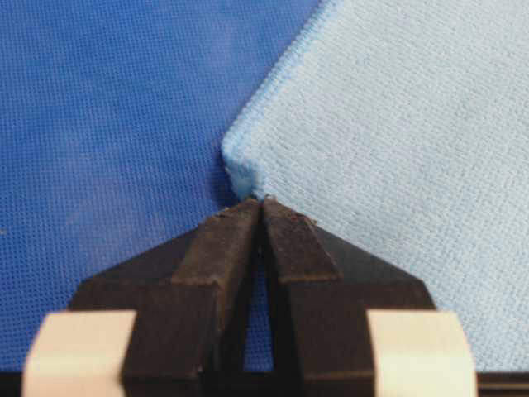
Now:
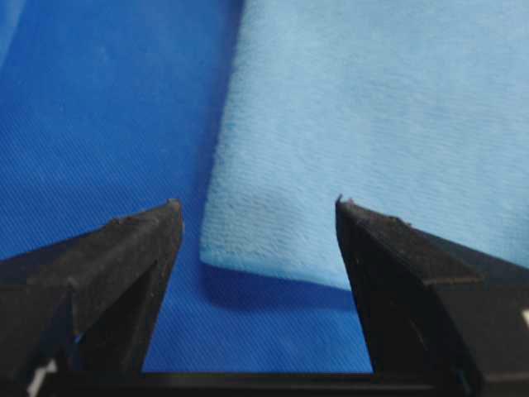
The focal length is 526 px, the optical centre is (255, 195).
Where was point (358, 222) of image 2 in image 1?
on the gripper
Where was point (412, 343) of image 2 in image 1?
on the gripper
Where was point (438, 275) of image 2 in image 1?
on the gripper
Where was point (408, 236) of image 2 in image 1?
on the gripper
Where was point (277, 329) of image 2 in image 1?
out of view
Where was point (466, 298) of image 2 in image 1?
on the gripper
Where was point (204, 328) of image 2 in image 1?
out of view
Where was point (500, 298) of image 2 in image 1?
on the gripper
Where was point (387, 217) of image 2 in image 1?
on the gripper
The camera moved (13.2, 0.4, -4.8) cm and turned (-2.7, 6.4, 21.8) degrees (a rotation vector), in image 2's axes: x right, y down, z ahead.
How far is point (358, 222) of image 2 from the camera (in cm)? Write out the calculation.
Same point in image 1: it moves with the camera, so can't triangulate
Depth ≈ 14.1 cm
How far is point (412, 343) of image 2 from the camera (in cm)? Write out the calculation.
Same point in image 1: it moves with the camera, so can't triangulate
Depth ≈ 11.9 cm
